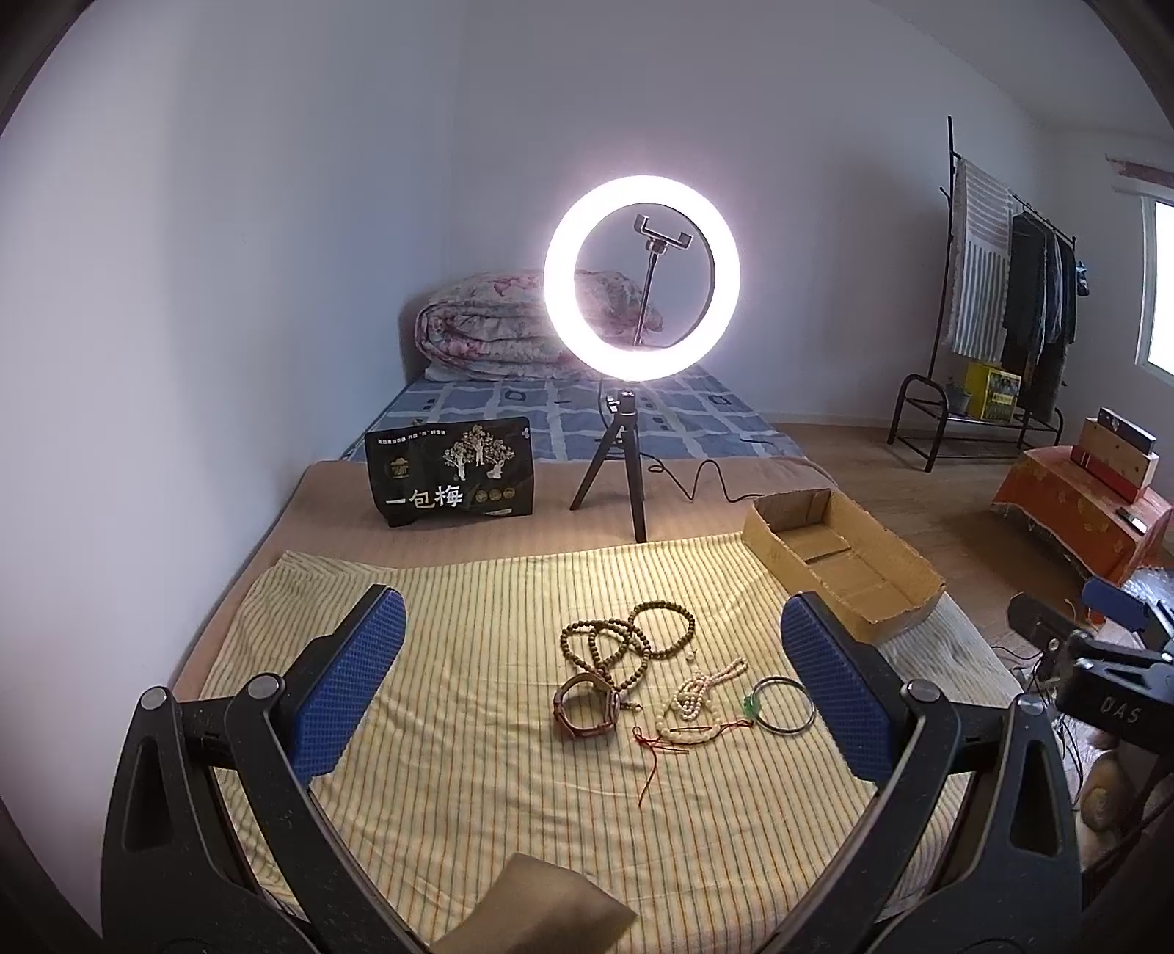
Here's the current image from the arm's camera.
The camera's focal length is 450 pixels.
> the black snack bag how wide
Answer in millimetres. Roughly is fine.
118 mm
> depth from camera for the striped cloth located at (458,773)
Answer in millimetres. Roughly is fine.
296 mm
